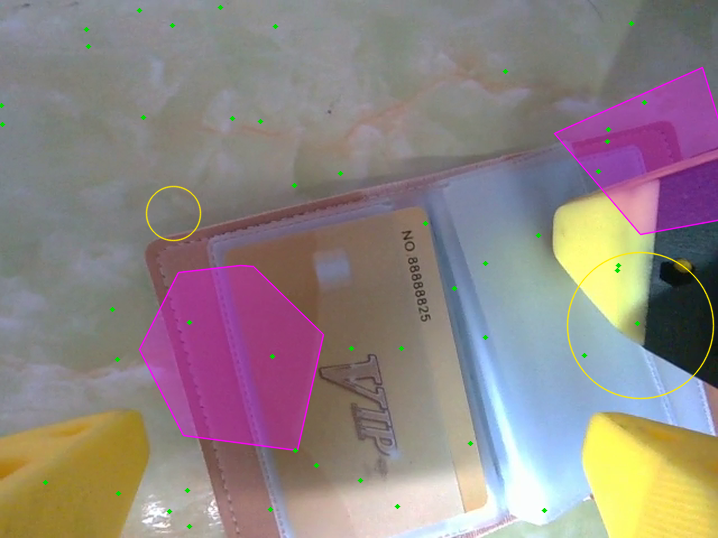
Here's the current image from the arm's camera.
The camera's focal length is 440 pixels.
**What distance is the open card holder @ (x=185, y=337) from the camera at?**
Around 11.5 centimeters.

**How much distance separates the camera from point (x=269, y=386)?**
Around 11.5 centimeters.

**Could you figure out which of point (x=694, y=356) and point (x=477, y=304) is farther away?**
Point (x=477, y=304).

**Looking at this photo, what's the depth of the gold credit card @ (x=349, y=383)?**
Around 11.7 centimeters.

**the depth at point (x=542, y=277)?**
Around 12.5 centimeters.

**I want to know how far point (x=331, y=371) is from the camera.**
Around 11.6 centimeters.

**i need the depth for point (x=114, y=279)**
Around 11.7 centimeters.

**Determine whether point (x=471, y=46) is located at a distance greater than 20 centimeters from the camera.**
Nope.

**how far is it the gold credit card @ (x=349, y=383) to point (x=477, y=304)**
Around 4.1 centimeters.

